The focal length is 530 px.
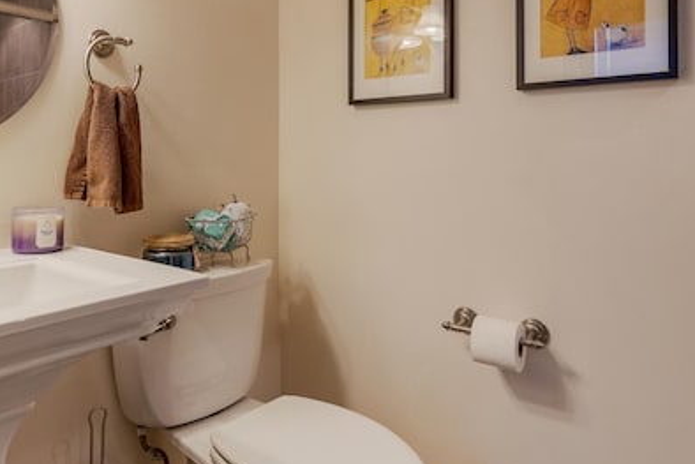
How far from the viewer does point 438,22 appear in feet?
4.87

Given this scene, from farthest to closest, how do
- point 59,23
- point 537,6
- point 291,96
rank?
point 291,96
point 537,6
point 59,23

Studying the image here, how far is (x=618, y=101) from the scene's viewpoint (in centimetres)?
129

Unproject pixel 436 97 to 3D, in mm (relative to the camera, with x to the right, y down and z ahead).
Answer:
(240, -376, 1501)

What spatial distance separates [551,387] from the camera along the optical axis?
1.44 m

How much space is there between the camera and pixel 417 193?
1578 mm

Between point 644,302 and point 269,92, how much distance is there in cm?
122

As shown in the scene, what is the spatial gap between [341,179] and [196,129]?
19.1 inches

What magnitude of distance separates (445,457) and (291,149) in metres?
1.05

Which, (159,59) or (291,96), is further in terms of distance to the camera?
(291,96)

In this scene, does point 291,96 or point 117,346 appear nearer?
point 117,346

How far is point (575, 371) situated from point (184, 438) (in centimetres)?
96

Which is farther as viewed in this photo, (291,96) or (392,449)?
(291,96)

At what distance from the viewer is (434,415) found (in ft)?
5.31

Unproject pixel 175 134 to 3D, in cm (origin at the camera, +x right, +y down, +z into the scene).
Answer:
(-50, -28, 146)

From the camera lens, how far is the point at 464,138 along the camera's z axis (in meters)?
1.49

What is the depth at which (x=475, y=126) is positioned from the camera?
4.82 ft

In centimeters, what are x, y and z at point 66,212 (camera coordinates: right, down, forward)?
(-68, -5, 121)

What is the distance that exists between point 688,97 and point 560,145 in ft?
0.87

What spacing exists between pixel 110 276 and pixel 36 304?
0.24m

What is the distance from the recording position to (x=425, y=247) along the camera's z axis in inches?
62.1

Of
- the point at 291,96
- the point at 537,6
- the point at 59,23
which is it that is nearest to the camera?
the point at 59,23

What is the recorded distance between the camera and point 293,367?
6.26 ft
